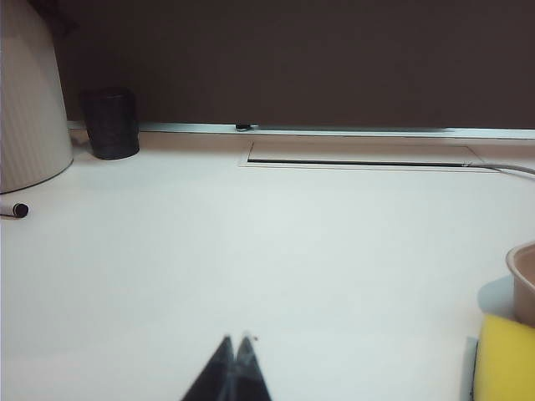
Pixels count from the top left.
> Would you need to slide right to line up with the sponge?
yes
> For the tool to point directly at the sponge, does it move up or down in the camera picture? Tell me briefly.
Direction: down.
> What distance separates the sponge from the camera? Tell me briefly.
242 mm, roughly.
